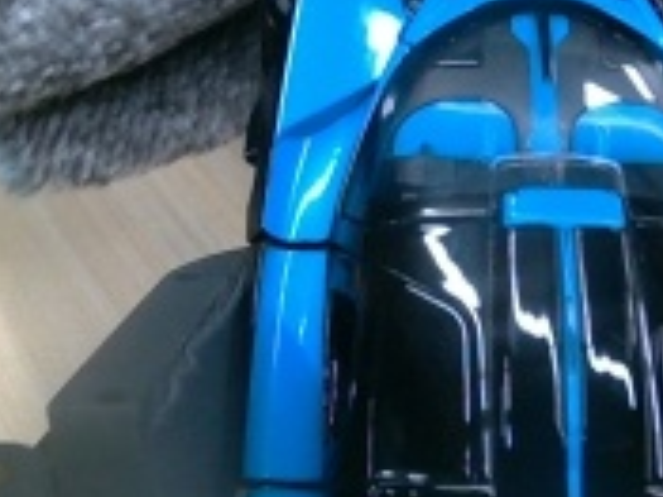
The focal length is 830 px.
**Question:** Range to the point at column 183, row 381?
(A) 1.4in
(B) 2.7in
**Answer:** (B)

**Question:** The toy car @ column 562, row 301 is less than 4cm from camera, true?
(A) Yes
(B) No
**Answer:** (B)

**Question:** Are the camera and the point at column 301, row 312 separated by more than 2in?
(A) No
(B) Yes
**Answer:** (B)

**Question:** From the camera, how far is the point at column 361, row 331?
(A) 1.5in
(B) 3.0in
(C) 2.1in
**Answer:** (B)

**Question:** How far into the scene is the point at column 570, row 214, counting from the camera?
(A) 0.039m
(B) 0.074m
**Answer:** (B)

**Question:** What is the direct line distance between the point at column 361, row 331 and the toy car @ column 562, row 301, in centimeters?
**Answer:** 1.8cm

